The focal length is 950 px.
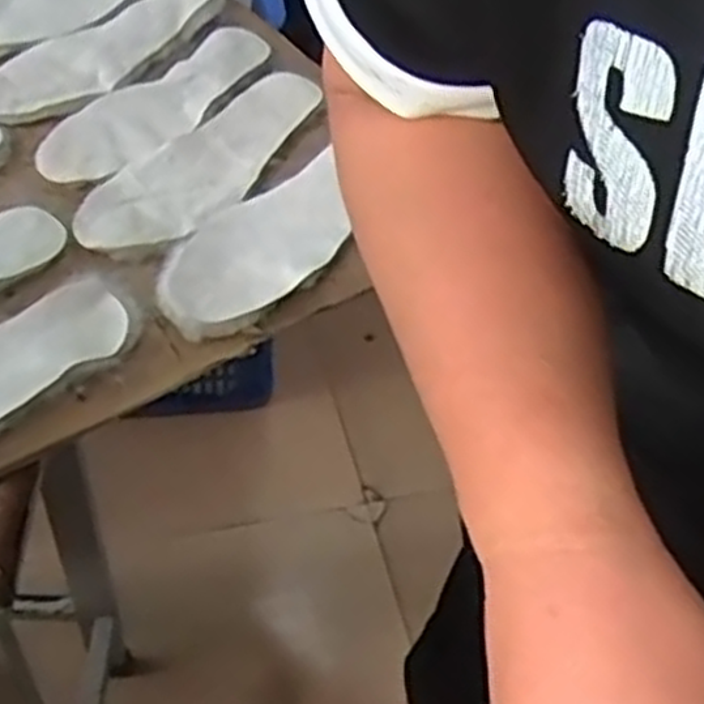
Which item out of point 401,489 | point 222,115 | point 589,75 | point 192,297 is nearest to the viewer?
point 589,75

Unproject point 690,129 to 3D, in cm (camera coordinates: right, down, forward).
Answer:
(8.6, -5.7, 24.4)

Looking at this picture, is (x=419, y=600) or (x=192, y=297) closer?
(x=192, y=297)

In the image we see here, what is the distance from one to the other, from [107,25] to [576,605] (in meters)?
0.77

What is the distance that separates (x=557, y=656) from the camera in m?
0.24

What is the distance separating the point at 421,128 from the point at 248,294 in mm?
326

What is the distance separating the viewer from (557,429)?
0.881 feet

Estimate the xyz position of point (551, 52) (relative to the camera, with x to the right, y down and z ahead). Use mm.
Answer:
(55, -82, 258)

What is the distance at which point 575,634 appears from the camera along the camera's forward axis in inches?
9.46

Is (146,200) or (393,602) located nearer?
(146,200)

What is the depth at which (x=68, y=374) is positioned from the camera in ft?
1.92

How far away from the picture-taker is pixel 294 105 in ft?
2.59

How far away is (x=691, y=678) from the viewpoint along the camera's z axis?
23.4 centimetres

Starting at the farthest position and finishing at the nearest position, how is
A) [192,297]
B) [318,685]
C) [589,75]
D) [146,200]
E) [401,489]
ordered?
[401,489] → [318,685] → [146,200] → [192,297] → [589,75]

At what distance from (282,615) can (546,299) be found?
96.1cm

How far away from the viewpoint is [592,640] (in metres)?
0.24

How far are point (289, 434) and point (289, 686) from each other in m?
0.36

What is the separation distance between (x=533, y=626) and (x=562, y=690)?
17 mm

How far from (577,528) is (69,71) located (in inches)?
26.77

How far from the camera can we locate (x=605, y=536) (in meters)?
0.25

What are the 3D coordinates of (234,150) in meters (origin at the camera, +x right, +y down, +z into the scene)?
(-0.094, -0.161, 0.747)

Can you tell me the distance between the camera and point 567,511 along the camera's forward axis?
10.08 inches
